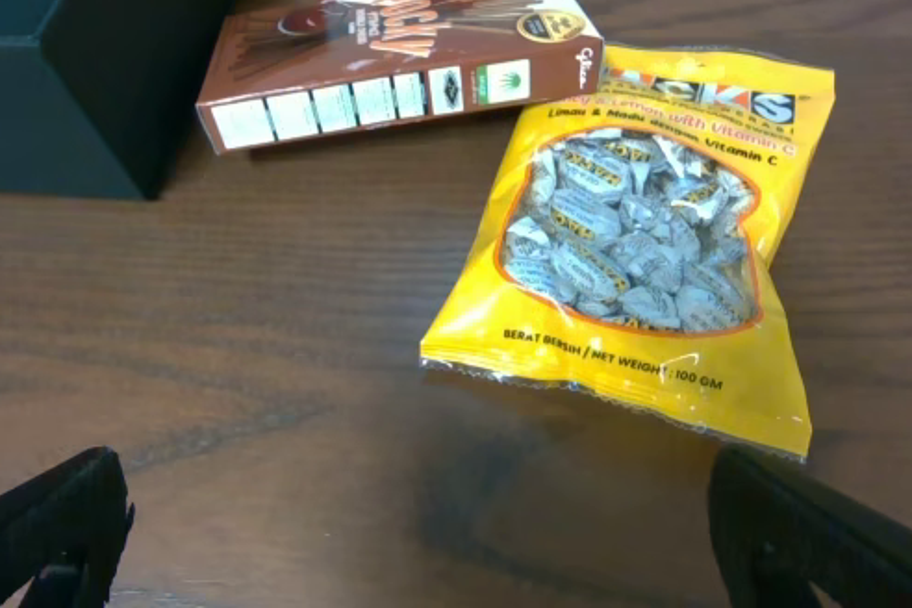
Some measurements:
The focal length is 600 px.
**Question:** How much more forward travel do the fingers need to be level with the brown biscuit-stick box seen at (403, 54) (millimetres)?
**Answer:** 159 millimetres

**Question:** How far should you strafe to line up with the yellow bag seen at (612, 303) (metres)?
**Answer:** 0.060 metres right

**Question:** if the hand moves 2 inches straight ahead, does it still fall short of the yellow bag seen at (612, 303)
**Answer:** Yes

